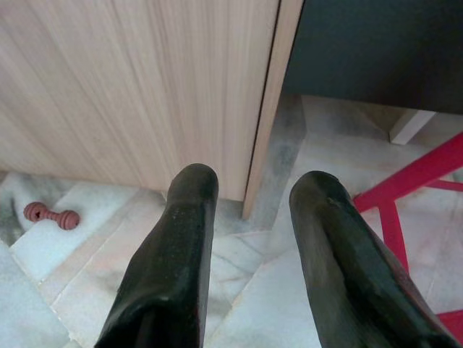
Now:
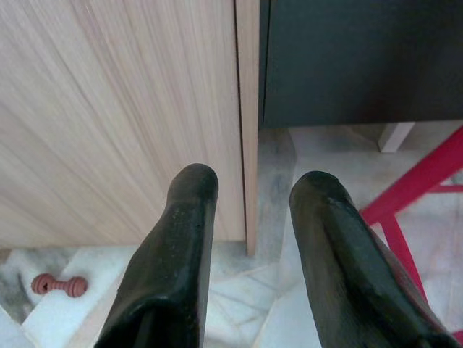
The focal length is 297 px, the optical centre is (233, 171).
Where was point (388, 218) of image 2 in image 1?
[386, 203]
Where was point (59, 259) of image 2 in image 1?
[54, 192]
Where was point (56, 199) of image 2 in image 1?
[62, 121]
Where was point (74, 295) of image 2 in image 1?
[65, 227]
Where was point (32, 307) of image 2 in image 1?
[22, 232]
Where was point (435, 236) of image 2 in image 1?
[428, 231]
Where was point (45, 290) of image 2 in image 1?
[37, 218]
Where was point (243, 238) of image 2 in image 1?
[241, 200]
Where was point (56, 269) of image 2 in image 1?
[49, 200]
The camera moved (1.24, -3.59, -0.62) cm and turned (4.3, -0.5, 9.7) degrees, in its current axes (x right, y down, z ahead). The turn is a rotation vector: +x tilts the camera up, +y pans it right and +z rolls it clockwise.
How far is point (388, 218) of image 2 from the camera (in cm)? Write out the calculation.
Match in image 1: (386, 203)
Lens distortion: small
With the camera's turn undone = (386, 203) rotated by (-4.3, 0.5, -9.7) degrees = (396, 199)
Disparity in y = 199 - 218 = -19 px
Pixels from centre = 199 - 171 = 28 px
Depth = (focal length * move down - pixels from centre * move ahead) / disparity = (297 * (-3.59) - 28 * (-0.62)) / (-19) = (-1066.23 - (-17.36)) / (-19) = -1048.87 / (-19) = 55.2 cm
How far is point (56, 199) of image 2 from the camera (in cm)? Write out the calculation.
Match in image 1: (62, 121)
Lens distortion: small
With the camera's turn undone = (62, 121) rotated by (-4.3, 0.5, -9.7) degrees = (62, 173)
Disparity in y = 173 - 199 = -26 px
Pixels from centre = 173 - 171 = 2 px
Depth = (focal length * move down - pixels from centre * move ahead) / disparity = (297 * (-3.59) - 2 * (-0.62)) / (-26) = (-1066.23 - (-1.24)) / (-26) = -1064.99 / (-26) = 41.0 cm
